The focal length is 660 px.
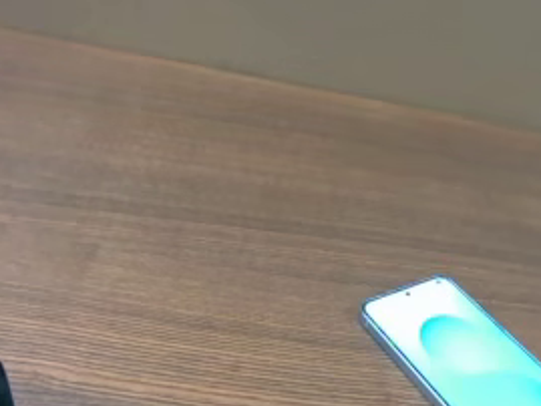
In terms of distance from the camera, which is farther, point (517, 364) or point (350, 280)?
point (350, 280)

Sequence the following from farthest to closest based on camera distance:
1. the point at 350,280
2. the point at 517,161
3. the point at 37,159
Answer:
the point at 517,161 → the point at 37,159 → the point at 350,280

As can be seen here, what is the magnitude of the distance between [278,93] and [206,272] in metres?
0.26

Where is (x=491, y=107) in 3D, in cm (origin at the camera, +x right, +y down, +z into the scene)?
(21.8, -9.4, 62.1)

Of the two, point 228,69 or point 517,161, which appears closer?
point 517,161

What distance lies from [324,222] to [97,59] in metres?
0.28

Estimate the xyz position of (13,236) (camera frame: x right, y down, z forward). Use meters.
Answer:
(-0.141, 0.018, 0.377)

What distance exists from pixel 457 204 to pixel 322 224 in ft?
0.39

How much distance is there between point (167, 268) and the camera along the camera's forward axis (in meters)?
0.38

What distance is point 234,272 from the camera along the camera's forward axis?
0.38 metres

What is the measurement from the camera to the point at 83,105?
513mm

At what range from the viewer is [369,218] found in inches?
17.75

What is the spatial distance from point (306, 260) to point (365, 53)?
0.887 feet

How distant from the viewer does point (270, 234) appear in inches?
16.43

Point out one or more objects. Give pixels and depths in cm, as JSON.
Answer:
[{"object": "phone", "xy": [499, 398], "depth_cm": 32.4}]

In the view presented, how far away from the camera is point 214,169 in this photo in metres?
0.47

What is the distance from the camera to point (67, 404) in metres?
0.29

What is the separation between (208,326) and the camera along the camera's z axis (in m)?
0.34
